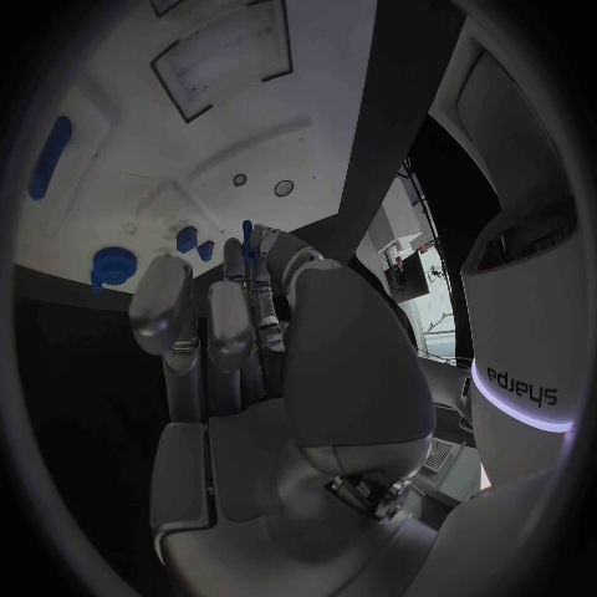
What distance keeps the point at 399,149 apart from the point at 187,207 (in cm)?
25.7

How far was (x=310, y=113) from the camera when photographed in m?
0.103

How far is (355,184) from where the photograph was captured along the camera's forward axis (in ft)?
0.690

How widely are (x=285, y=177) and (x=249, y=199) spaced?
4.3 cm

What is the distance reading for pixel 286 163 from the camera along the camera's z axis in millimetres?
139

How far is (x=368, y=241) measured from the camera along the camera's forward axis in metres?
1.553

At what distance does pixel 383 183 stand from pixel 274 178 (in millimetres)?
185

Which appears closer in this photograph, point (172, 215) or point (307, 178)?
point (172, 215)

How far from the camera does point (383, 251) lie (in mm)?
1571

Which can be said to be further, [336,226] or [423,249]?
[423,249]

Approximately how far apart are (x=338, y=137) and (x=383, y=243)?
5.145 feet

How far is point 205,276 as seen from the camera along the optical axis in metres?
0.294

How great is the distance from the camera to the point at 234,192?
0.147 meters

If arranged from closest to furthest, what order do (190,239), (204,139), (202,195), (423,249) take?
(204,139)
(202,195)
(190,239)
(423,249)

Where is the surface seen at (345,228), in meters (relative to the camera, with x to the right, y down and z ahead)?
(0.107, -0.117, 0.333)

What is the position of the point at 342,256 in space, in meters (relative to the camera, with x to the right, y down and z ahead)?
(0.155, -0.104, 0.517)

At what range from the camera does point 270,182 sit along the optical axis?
0.153m

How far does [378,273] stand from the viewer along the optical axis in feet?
5.149

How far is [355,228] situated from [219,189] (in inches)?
11.77

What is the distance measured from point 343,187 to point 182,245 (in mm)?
211

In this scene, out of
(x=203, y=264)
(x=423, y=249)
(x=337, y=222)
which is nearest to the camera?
(x=203, y=264)

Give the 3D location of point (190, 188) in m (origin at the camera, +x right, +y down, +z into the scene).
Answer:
(-0.093, -0.079, 0.123)

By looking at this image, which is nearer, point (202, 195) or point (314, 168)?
point (202, 195)
